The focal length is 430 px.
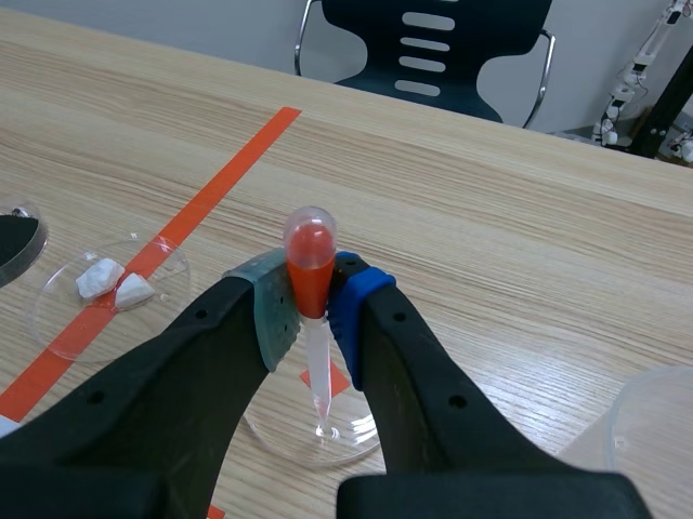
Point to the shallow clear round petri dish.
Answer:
[298,438]

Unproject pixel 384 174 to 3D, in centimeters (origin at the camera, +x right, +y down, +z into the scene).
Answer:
(2.6, -6.7, 34.1)

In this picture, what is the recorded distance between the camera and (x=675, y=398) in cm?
14.3

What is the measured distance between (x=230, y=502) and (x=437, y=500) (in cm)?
18.2

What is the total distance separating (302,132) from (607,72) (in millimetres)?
1355

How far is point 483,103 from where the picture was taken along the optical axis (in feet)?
3.06

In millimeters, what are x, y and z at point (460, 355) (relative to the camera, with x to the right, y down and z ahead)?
(61, 56, 242)

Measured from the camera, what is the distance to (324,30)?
964mm

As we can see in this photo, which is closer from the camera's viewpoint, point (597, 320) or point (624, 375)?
point (624, 375)

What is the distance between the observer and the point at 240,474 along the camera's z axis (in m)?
0.20

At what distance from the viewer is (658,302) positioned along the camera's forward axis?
0.27 metres

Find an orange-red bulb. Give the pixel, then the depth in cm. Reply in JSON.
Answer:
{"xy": [309, 265], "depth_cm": 10.0}

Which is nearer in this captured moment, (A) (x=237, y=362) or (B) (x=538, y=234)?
(A) (x=237, y=362)

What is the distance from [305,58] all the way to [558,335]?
95.6 cm

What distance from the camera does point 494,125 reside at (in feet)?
1.28

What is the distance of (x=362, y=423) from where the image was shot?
213mm

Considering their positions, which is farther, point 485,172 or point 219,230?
point 485,172

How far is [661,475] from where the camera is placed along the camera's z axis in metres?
0.15

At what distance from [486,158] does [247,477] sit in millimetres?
297
